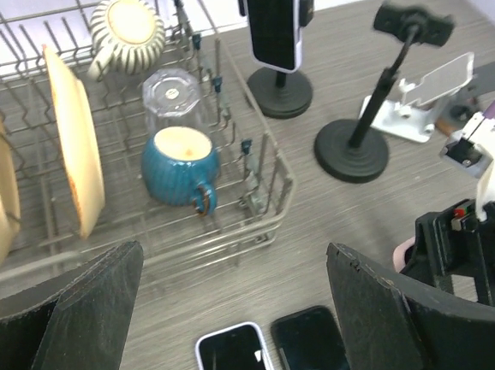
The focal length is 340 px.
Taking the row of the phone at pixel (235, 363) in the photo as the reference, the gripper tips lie above it.
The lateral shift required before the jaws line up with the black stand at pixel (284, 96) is 74 millimetres to the right.
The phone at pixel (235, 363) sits 258 millimetres from the gripper's fingertips.
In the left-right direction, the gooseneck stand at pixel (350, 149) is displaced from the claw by 163 millimetres to the right.
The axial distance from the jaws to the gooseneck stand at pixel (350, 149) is 293 millimetres.
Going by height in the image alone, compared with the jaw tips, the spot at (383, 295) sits lower.
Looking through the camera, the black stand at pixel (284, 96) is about 535 millimetres away.
